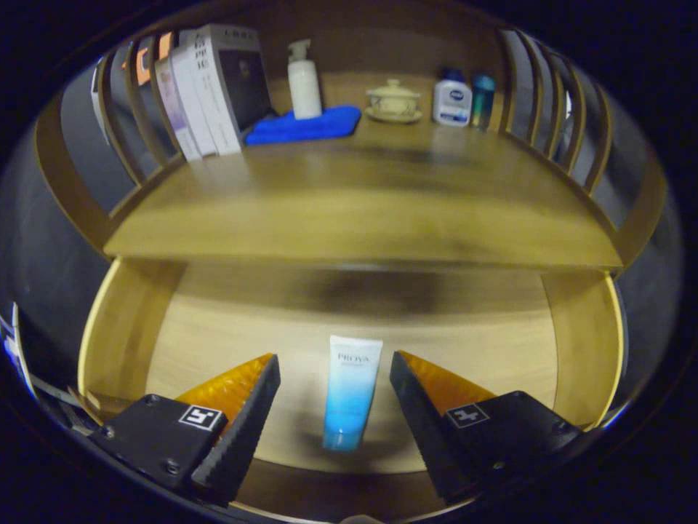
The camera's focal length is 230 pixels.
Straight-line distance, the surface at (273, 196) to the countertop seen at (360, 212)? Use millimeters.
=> 69 mm.
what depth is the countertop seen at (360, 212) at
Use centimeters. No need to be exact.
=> 14 cm.
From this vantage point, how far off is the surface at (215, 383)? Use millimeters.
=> 89 mm.
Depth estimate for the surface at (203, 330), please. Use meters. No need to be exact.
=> 0.21 m.
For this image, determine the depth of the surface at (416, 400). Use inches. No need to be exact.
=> 4 in.
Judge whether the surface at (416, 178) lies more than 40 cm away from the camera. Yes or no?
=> No.
